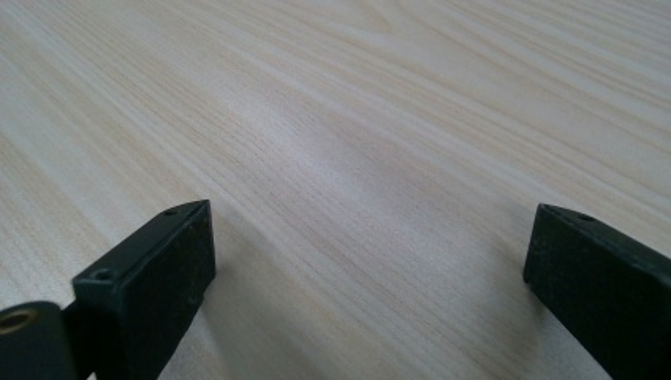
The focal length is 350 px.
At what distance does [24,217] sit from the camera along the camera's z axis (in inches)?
4.23

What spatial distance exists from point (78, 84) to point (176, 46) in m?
0.040

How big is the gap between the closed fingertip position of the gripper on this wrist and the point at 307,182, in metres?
0.020

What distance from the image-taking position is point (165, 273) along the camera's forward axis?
65mm

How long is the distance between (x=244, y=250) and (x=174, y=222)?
34 millimetres

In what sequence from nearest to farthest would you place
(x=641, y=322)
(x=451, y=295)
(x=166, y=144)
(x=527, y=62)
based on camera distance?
(x=641, y=322) < (x=451, y=295) < (x=166, y=144) < (x=527, y=62)

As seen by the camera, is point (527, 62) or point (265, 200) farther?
point (527, 62)

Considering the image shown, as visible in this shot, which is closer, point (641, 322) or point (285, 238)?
point (641, 322)

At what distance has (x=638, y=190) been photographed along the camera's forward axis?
114 mm

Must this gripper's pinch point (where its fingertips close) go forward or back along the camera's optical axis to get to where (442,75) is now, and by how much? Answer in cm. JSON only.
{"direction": "forward", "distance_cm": 2.4}

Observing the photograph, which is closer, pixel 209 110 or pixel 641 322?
pixel 641 322

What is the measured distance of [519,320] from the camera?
94 millimetres

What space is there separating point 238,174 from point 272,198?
1.5 centimetres

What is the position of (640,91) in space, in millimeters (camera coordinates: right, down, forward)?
(119, -39, 133)

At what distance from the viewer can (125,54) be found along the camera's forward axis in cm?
14.1

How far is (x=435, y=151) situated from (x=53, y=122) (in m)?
0.139

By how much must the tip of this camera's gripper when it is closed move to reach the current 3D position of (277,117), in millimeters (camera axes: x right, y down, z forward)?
(-30, -33, 14)

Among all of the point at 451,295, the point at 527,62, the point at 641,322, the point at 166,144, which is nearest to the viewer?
the point at 641,322

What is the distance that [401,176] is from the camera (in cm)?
11.5

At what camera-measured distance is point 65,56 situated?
0.141 metres

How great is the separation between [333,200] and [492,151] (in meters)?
0.059

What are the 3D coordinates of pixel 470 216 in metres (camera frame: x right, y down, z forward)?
(0.043, 0.008, 0.109)

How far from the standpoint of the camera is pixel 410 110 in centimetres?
12.8

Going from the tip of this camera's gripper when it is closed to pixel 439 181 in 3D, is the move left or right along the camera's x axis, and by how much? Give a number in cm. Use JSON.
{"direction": "right", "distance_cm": 2.6}

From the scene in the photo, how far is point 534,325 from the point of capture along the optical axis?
9.4 centimetres

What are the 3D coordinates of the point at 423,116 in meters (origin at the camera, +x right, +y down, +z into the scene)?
(0.033, -0.027, 0.127)

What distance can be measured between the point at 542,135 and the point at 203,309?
127mm
